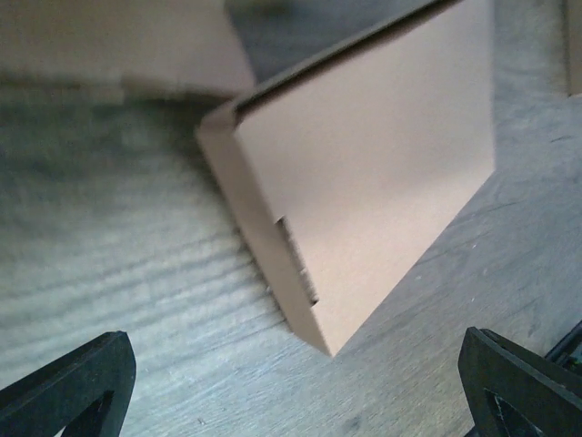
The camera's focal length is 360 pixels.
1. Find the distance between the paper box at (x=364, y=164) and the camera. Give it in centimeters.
17.0 cm
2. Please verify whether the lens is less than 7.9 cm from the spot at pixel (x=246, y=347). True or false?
false
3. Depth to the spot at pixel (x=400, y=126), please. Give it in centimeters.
18.3 cm
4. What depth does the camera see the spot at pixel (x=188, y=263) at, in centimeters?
17.4 cm
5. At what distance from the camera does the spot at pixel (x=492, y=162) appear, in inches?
10.7 in
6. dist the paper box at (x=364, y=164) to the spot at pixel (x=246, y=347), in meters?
0.115 m
